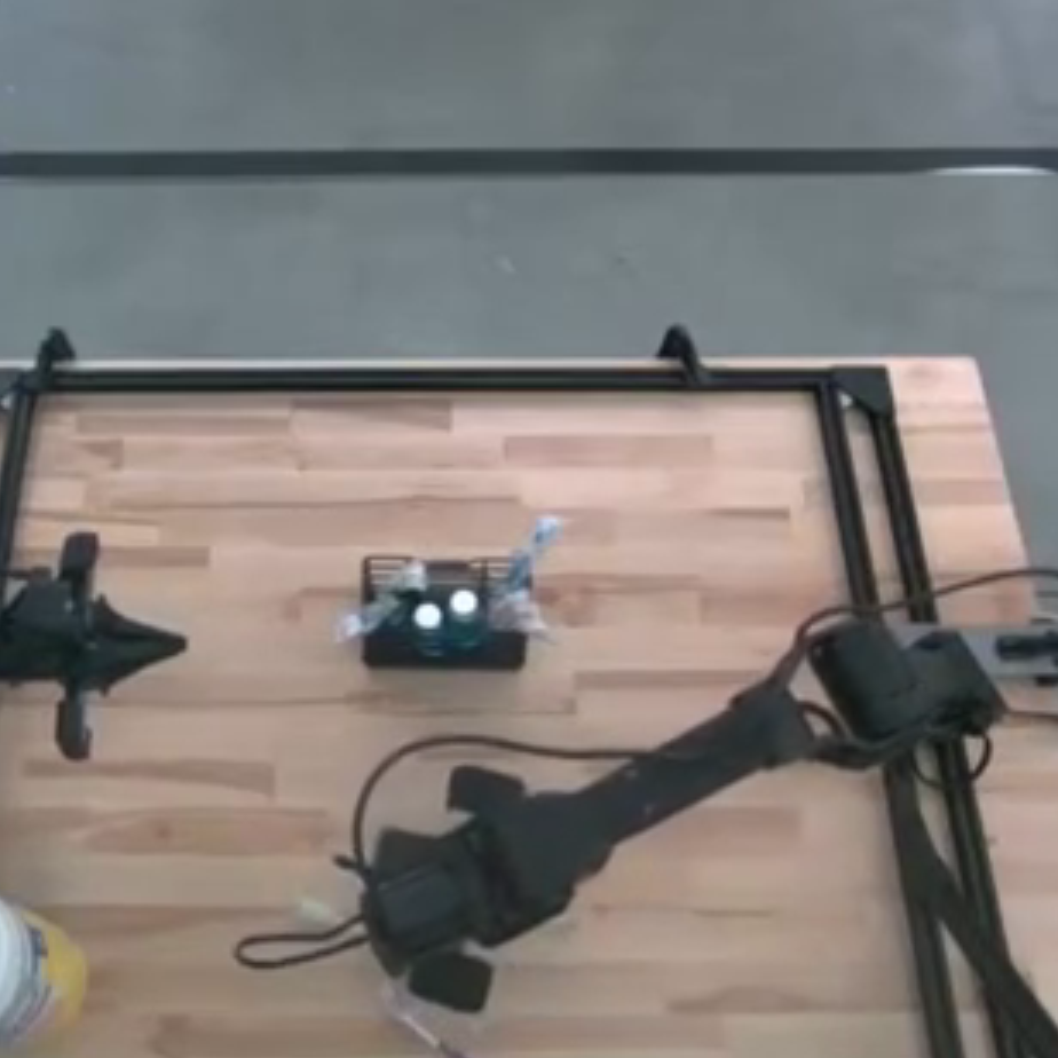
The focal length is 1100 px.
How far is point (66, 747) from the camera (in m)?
0.845
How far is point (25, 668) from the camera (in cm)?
87.6
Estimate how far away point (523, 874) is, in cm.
71.7
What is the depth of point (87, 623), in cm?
90.9
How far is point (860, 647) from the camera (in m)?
0.702
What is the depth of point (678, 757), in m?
0.694
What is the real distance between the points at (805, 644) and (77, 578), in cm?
57.5
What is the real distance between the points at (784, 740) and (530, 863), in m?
0.181
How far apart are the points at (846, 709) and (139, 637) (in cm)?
54.6
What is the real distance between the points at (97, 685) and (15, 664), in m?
0.066
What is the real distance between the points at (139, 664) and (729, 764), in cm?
48.5
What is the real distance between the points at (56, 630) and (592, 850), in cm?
42.5
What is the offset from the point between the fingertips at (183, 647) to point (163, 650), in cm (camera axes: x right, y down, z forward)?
-1.4, 0.1, -1.4
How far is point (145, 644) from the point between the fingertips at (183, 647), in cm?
3.2
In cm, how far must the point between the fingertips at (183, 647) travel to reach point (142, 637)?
3.6
